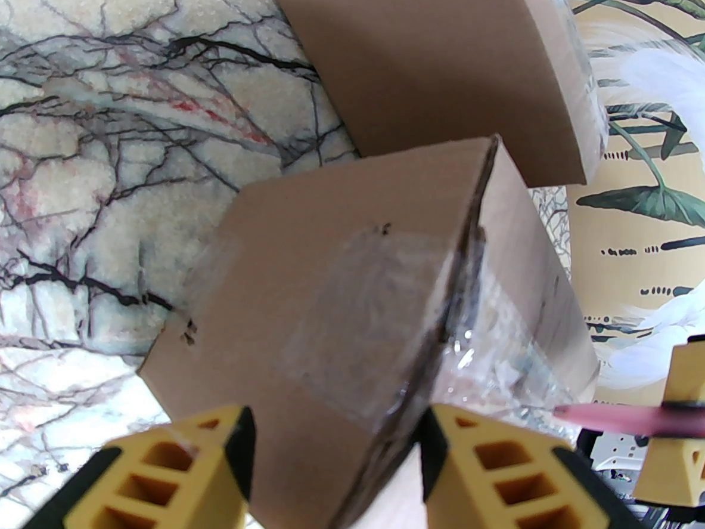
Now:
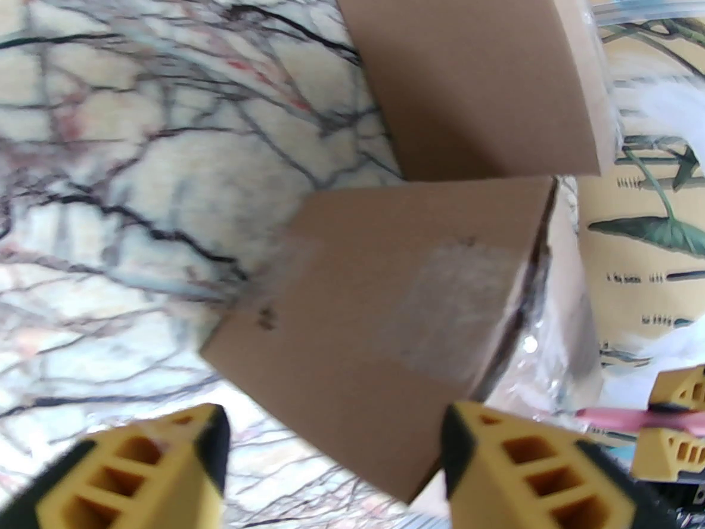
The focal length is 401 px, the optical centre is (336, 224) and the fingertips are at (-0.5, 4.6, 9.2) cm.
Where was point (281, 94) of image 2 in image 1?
[234, 130]
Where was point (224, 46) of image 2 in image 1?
[166, 89]
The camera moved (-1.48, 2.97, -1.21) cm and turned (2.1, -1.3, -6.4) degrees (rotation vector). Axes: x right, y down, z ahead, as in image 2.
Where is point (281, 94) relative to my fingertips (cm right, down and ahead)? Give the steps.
Match in image 1: (234, 130)
Lens distortion: small
Corrected for the turn = (234, 130) rotated by (-2.1, 1.3, 6.4) degrees = (255, 136)
Disparity in y = 136 − 94 = 42 px
Pixels from centre = 136 − 224 = -88 px
Depth = (focal length × move down − pixels from centre × move ahead) ÷ disparity = (401 × 2.97 − (-88) × (-1.21)) ÷ 42 = (1190.97 − 106.48) ÷ 42 = 1084.49 ÷ 42 = 25.8 cm
Right of the camera ≈ -3.7 cm
Down from the camera ≈ -8.8 cm
Offset = (right, down, depth) − fingertips = (-3.7, -8.8, 25.8) − (-0.5, 4.6, 9.2) = (-3.2, -13.4, 16.6) cm
Would the fingertips close on that exact spot? no
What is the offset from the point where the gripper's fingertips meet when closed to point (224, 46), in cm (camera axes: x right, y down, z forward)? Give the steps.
Match in image 1: (166, 89)
Lens distortion: too large to triangulate
Depth ≈ 22.2 cm
Right of the camera ≈ -7.0 cm
Down from the camera ≈ -11.0 cm
Offset = (right, down, depth) − fingertips = (-7.0, -11.0, 22.2) − (-0.5, 4.6, 9.2) = (-6.5, -15.6, 13.0) cm
Would the fingertips close on that exact spot? no
